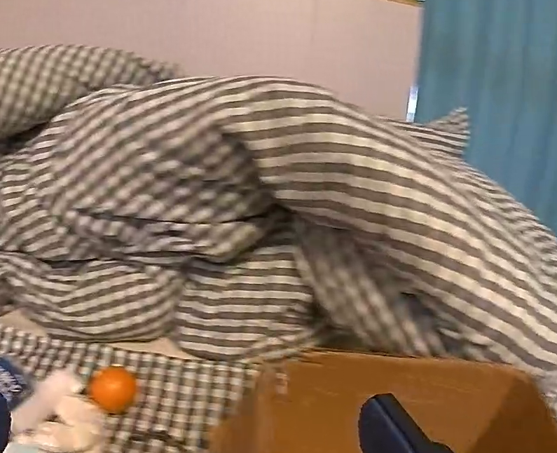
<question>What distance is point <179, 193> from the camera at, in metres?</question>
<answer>Looks like 0.472 metres.</answer>
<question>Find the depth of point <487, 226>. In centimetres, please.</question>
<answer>37.3 centimetres or so.</answer>
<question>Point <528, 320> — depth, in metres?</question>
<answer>It's about 0.337 metres away.</answer>
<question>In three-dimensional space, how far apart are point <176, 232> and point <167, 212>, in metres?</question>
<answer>About 0.025 metres.</answer>
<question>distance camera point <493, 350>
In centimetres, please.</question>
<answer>The depth is 33.7 centimetres.</answer>
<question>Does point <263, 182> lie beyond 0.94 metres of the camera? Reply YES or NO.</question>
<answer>NO</answer>
